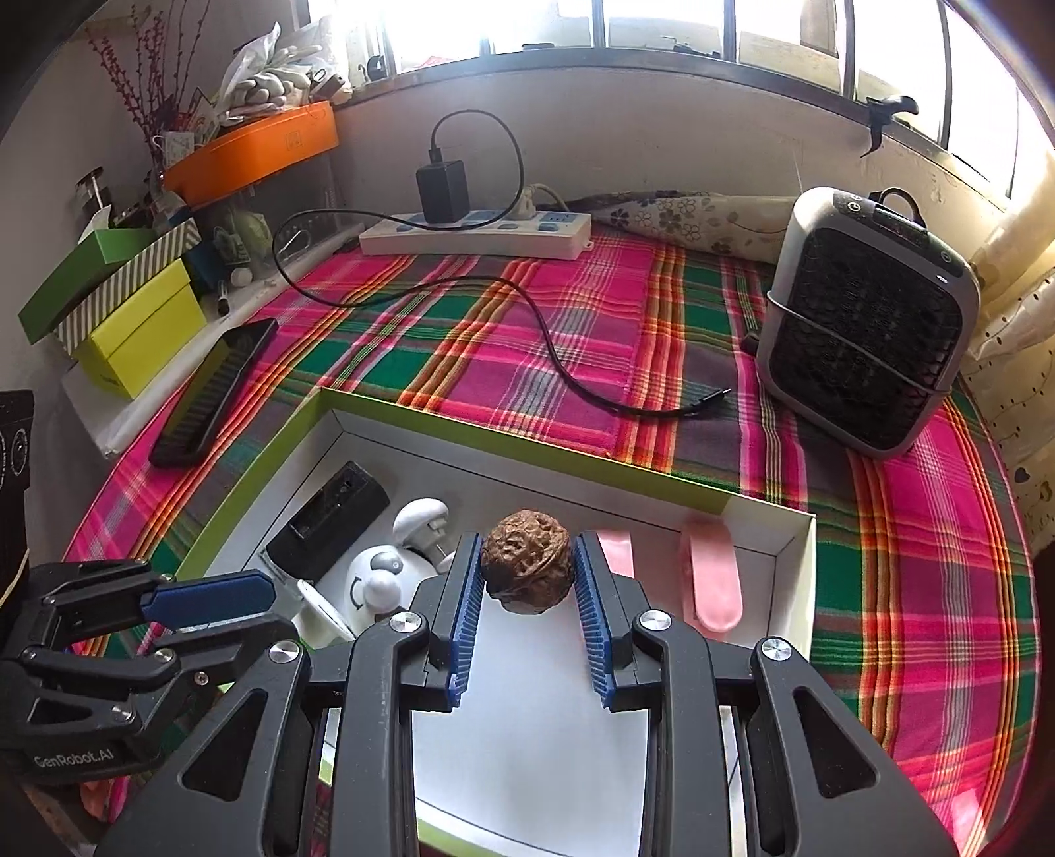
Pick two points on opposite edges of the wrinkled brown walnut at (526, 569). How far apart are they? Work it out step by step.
Actual size ≈ 3.1 cm
Endpoints: (521, 510), (531, 615)
Apparent size = √((531 − 521)² + (615 − 510)²) = 105 px
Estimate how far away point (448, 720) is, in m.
0.12
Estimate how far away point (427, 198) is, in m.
0.36
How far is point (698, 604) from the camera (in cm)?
12.2
